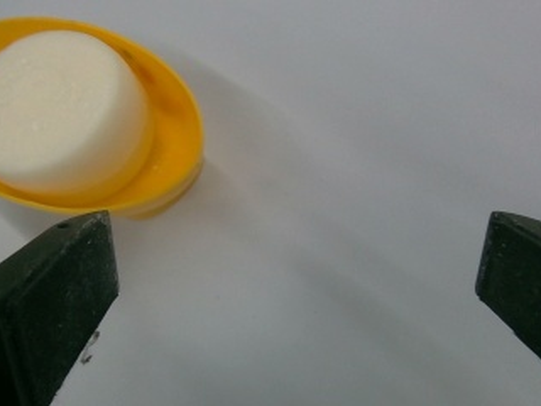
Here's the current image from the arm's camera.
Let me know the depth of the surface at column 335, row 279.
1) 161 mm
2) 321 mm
1) 161 mm
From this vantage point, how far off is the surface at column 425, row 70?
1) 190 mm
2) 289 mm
1) 190 mm
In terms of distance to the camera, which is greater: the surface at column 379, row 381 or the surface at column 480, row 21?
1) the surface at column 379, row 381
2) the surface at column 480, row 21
2) the surface at column 480, row 21
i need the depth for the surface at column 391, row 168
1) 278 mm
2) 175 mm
2) 175 mm
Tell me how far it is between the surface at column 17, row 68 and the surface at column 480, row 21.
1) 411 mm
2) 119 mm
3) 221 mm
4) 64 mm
3) 221 mm
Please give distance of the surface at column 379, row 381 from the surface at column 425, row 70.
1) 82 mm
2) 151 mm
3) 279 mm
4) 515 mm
2) 151 mm
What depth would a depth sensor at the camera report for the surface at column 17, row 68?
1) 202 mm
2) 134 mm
2) 134 mm
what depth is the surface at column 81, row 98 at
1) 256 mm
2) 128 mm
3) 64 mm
2) 128 mm
